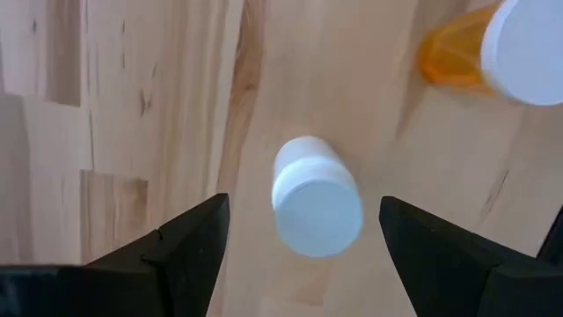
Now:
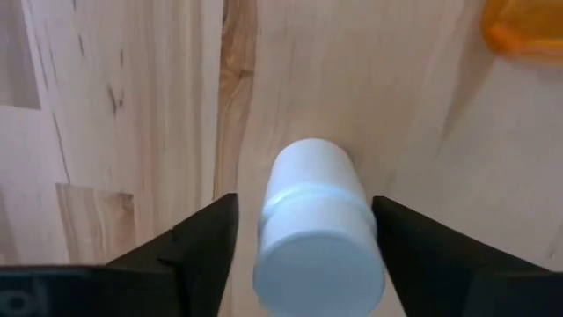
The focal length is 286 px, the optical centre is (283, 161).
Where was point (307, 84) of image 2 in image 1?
[297, 97]
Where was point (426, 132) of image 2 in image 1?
[383, 137]
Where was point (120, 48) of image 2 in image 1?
[155, 63]
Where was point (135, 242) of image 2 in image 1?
[144, 228]
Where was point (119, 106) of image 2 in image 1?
[147, 108]
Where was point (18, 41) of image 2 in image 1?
[72, 53]
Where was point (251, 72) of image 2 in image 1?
[256, 86]
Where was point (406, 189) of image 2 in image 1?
[370, 181]
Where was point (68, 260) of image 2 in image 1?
[78, 243]
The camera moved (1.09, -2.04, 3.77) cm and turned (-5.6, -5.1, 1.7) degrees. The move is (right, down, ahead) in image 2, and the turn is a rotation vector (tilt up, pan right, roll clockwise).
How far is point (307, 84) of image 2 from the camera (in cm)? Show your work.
In image 1: (297, 97)
Lens distortion: small
With the camera's turn undone = (297, 97) rotated by (5.6, 5.1, -1.7) degrees = (321, 65)
Parallax in y = 65 - 84 = -19 px
Pixels from centre = 65 - 161 = -96 px
Depth = (focal length × move down - pixels from centre × move ahead) / parallax = (286 × (-2.04) - (-96) × 3.77) / (-19) = (-583.44 - (-361.92)) / (-19) = -221.52 / (-19) = 11.7 cm
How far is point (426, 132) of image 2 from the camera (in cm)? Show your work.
In image 1: (383, 137)
Lens distortion: small
With the camera's turn undone = (383, 137) rotated by (5.6, 5.1, -1.7) degrees = (413, 104)
Parallax in y = 104 - 132 = -28 px
Pixels from centre = 104 - 161 = -57 px
Depth = (focal length × move down - pixels from centre × move ahead) / parallax = (286 × (-2.04) - (-57) × 3.77) / (-28) = (-583.44 - (-214.89)) / (-28) = -368.55 / (-28) = 13.2 cm
